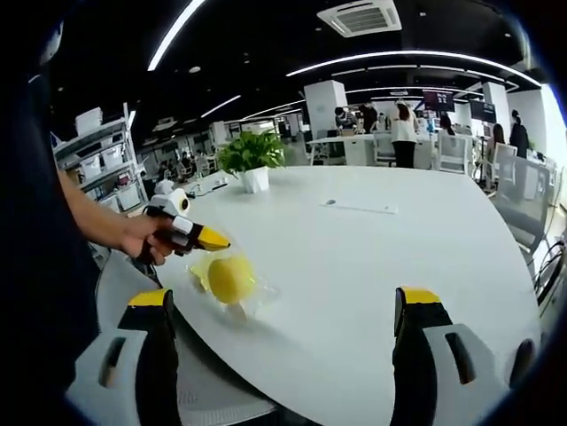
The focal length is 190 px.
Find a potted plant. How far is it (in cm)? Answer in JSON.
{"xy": [246, 157], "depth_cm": 81.5}
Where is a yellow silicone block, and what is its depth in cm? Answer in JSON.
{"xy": [231, 274], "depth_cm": 25.2}
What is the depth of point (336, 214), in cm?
59.3
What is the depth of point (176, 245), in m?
0.293
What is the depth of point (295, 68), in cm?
348.9
